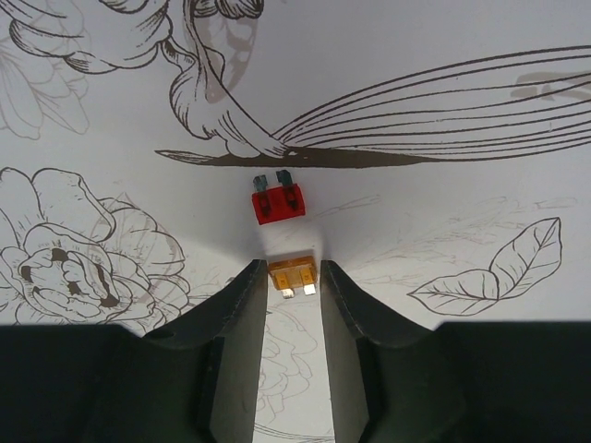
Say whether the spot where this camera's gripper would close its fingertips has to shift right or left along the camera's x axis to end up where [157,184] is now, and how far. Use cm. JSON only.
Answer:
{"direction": "left", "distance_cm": 4.6}

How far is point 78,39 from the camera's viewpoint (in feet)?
0.37

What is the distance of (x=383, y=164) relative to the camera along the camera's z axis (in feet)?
0.44

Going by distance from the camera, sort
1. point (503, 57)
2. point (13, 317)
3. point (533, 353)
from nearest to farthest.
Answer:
1. point (533, 353)
2. point (503, 57)
3. point (13, 317)

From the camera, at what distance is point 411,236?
0.15 meters

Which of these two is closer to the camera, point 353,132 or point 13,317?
point 353,132

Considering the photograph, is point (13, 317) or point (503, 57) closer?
point (503, 57)

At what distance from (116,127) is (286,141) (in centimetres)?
6.0

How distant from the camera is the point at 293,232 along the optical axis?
14.5 cm

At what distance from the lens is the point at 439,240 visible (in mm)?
148

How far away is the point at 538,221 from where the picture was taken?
14.4cm

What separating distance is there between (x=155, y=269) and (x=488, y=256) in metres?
0.14

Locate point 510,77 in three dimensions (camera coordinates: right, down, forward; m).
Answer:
(0.071, -0.048, 0.119)

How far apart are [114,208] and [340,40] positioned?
10.3 cm

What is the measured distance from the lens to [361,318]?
8.3 cm

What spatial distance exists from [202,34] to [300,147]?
0.05m

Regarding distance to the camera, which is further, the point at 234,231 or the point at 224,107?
the point at 234,231

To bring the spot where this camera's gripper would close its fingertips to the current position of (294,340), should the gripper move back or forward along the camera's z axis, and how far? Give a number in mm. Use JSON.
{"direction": "forward", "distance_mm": 23}

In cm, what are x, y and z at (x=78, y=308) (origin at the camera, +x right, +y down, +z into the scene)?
(-9.9, 3.9, 16.4)

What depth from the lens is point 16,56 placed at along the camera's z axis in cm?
11.6

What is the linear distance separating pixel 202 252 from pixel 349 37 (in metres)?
0.10

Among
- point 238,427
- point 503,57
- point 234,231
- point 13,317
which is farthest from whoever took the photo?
point 13,317

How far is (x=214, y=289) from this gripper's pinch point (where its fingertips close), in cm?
3.3

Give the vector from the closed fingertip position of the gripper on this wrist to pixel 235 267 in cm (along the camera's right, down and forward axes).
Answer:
(-2.0, 0.1, 0.4)

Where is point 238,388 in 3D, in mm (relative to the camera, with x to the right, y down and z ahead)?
(-14, 39, 85)

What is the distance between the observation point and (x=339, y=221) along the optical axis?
14.3 centimetres
